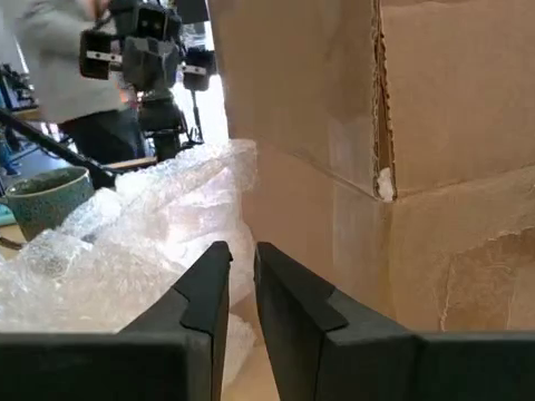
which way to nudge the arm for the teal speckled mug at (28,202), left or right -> I'm going with left.
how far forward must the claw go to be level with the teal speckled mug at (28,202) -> 33.4 centimetres in the pointing direction.
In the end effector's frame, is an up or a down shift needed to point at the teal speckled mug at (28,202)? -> Go down.
